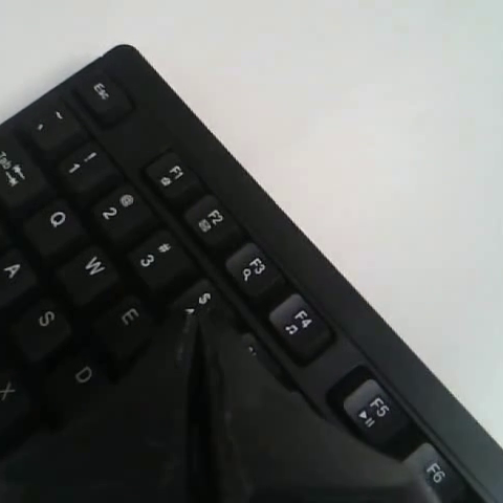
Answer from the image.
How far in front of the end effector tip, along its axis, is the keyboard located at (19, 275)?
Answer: Approx. 37 mm.
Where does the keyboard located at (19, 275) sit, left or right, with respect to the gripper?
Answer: Left.
